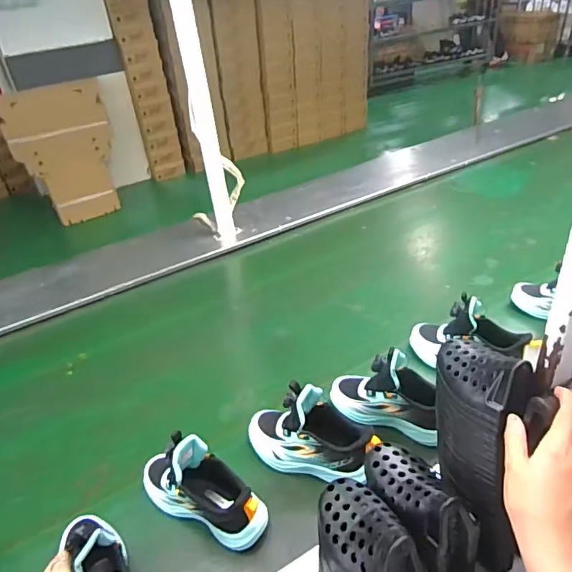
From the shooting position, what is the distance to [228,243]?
1.27 metres

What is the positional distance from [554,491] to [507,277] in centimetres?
72.1

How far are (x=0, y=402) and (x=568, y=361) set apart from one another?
88.9 cm

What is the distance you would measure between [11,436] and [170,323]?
13.96 inches

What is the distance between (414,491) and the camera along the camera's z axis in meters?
0.49

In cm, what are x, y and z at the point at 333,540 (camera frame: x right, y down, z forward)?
(4.7, 25.5, 47.5)

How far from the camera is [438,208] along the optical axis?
53.44 inches

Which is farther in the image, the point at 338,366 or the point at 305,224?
the point at 305,224

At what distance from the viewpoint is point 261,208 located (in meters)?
1.34

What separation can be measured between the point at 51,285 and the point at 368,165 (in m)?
1.10

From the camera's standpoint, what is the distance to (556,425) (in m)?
0.43

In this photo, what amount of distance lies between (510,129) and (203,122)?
121.1 cm

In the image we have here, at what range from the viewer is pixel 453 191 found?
1406 millimetres

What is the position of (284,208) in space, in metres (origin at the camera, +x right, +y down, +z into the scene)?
(-0.003, -0.221, 1.338)

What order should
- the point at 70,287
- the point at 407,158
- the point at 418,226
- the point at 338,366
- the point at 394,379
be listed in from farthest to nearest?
1. the point at 407,158
2. the point at 418,226
3. the point at 70,287
4. the point at 338,366
5. the point at 394,379

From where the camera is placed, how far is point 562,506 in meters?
0.40

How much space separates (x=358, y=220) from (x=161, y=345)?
620 mm

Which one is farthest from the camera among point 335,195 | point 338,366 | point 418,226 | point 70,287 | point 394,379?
point 335,195

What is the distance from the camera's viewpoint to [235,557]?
1.985 feet

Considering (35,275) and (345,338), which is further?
(35,275)

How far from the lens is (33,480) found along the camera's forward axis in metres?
0.73

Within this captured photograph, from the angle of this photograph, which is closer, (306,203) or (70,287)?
(70,287)

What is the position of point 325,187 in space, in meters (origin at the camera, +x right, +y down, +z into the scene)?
(0.124, -0.312, 1.492)
